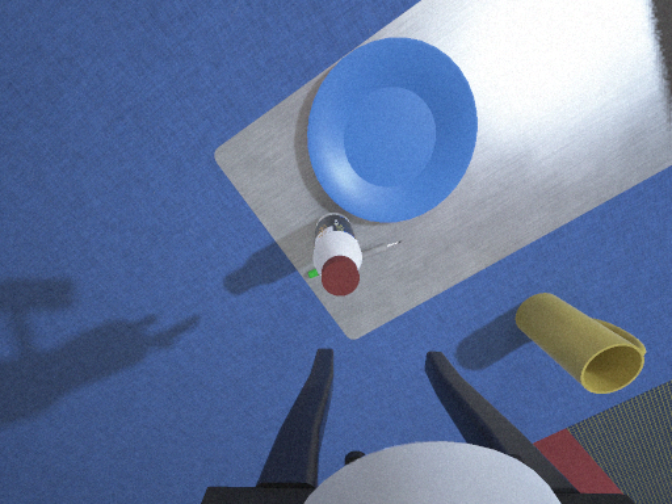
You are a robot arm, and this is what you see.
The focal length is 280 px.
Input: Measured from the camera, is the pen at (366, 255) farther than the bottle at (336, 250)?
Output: Yes
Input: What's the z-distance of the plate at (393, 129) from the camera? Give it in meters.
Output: 0.319m
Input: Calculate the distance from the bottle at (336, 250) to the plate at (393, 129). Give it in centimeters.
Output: 16.9cm
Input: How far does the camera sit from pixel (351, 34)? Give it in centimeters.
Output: 29.1cm
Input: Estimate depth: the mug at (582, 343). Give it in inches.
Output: 12.5in
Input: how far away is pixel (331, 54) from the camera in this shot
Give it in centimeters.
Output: 29.6cm
